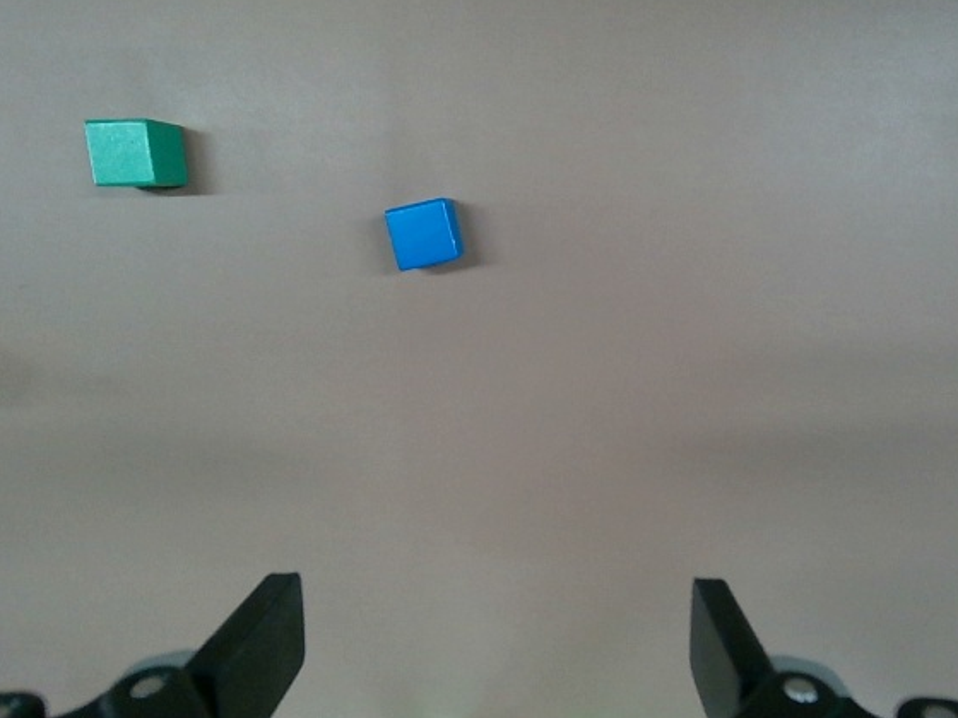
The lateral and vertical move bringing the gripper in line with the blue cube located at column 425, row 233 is 3.3 inches to the left and 4.4 inches up.
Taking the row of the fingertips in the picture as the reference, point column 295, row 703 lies below it.
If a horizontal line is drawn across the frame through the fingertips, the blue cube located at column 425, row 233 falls above it.
